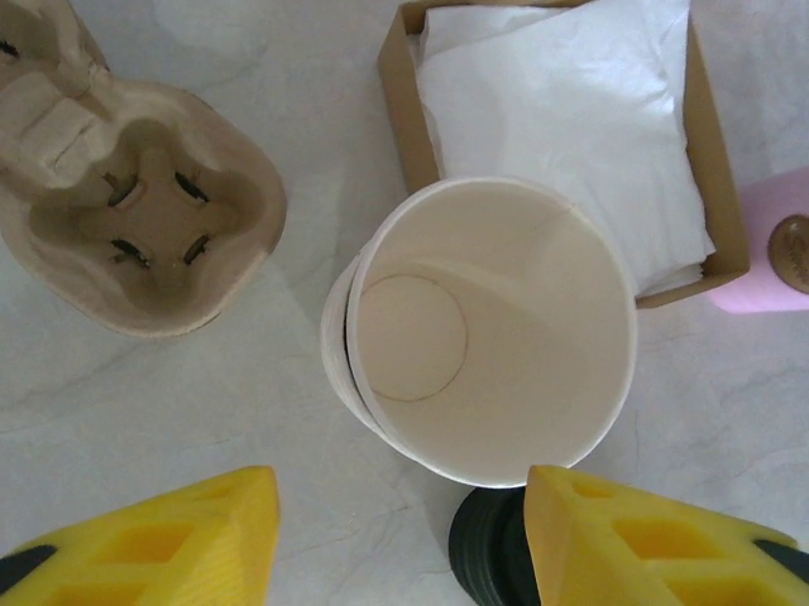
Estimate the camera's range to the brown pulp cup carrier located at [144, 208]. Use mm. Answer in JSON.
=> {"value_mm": 263}
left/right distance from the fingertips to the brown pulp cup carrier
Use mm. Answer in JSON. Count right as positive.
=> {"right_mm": -135}
